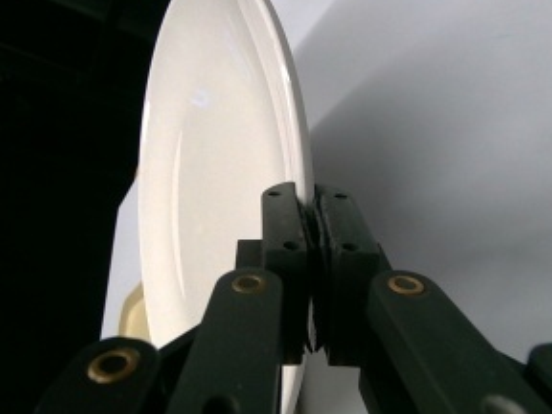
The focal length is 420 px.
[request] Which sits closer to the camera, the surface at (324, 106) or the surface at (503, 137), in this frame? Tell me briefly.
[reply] The surface at (503, 137) is in front.
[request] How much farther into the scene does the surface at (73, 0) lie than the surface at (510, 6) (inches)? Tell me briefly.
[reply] Around 41.3 inches, I think.
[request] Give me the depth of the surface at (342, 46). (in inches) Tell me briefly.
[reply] Depth: 8.9 inches.
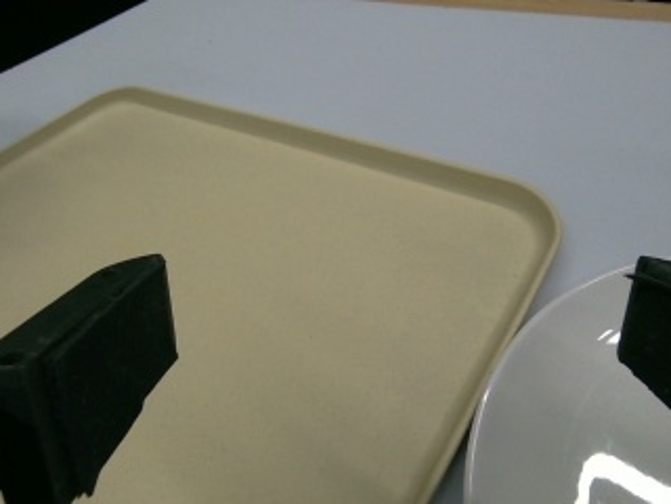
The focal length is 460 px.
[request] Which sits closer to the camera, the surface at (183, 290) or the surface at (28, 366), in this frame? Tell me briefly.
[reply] The surface at (28, 366) is in front.
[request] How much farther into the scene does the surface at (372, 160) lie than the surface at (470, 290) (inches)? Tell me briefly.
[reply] Around 2.7 inches, I think.
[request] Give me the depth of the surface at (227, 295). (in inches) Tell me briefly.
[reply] Depth: 8.8 inches.
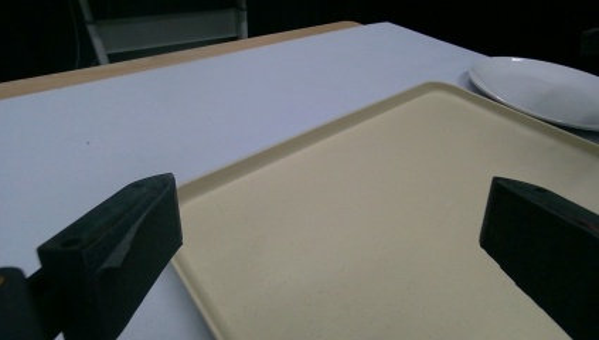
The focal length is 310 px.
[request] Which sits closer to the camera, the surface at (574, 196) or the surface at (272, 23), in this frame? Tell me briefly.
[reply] The surface at (574, 196) is in front.
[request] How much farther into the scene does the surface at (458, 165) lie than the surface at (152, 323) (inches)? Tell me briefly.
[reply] Around 4.8 inches, I think.
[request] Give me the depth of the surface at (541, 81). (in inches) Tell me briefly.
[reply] Depth: 17.2 inches.
